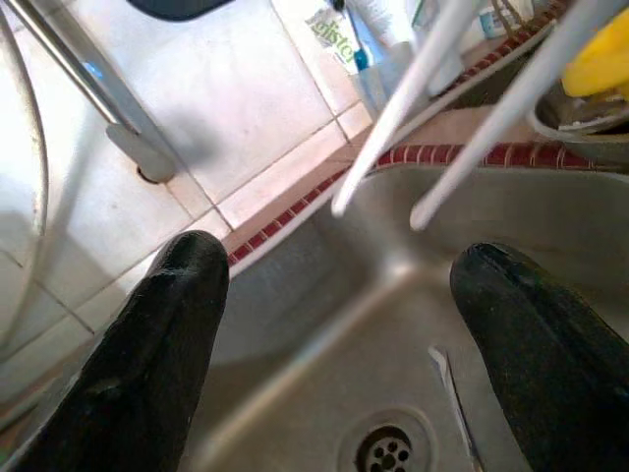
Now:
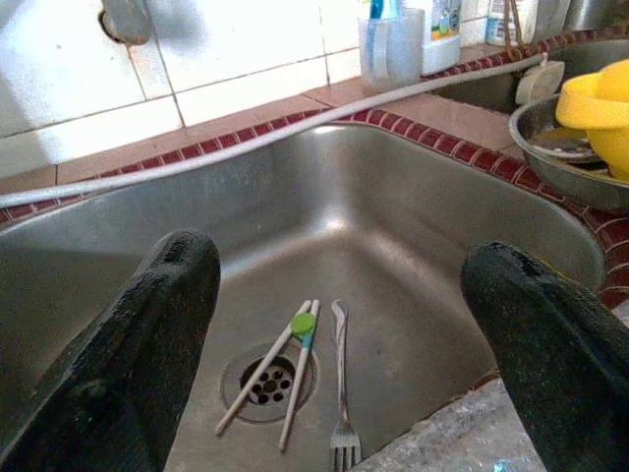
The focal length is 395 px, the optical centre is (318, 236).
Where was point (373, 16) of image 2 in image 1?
[361, 67]
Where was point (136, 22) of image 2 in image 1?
[161, 163]
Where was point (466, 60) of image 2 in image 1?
[472, 64]
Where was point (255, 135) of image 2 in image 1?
[293, 215]
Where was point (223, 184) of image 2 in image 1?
[280, 270]
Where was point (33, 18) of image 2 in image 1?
[91, 193]
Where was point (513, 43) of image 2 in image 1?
[515, 27]
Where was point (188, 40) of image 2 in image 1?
[212, 158]
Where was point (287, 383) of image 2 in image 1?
[405, 453]
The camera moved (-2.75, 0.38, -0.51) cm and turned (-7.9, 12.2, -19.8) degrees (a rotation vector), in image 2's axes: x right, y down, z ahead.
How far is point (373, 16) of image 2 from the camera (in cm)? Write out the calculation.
In image 1: (361, 67)
Lens distortion: small
With the camera's turn undone = (361, 67) rotated by (7.9, -12.2, 19.8) degrees = (346, 14)
Shift in x = 346 - 373 = -27 px
Pixels from centre = 346 - 318 = 28 px
Depth = (focal length * move right - pixels from centre * move ahead) / shift = (395 * (-2.75) - 28 * (-0.51)) / (-27) = (-1086.25 - (-14.28)) / (-27) = -1071.97 / (-27) = 39.7 cm
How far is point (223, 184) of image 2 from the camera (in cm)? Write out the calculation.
In image 1: (280, 270)
Lens distortion: small
With the camera's turn undone = (280, 270) rotated by (7.9, -12.2, 19.8) degrees = (193, 186)
Shift in x = 193 - 223 = -30 px
Pixels from centre = 193 - 318 = -125 px
Depth = (focal length * move right - pixels from centre * move ahead) / shift = (395 * (-2.75) - (-125) * (-0.51)) / (-30) = (-1086.25 - 63.75) / (-30) = -1150 / (-30) = 38.3 cm
